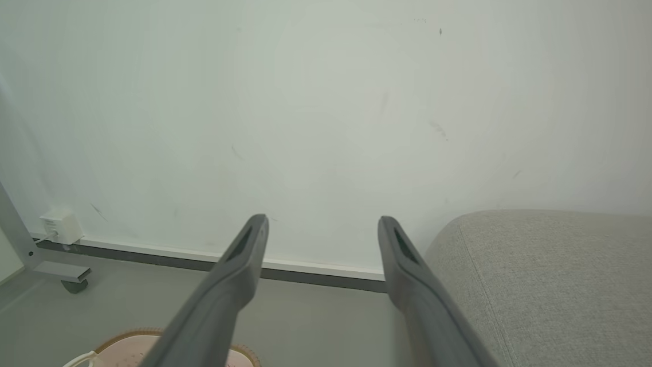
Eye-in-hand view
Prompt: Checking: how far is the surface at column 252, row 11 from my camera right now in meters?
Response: Approximately 0.511 m.

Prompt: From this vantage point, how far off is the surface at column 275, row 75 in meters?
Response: Approximately 0.549 m.

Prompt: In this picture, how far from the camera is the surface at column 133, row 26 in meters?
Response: Approximately 0.558 m.

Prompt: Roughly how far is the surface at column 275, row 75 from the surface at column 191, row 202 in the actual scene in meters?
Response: Approximately 0.392 m.

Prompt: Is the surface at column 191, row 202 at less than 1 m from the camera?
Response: Yes.

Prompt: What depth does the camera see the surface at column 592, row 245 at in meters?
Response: Approximately 0.317 m.

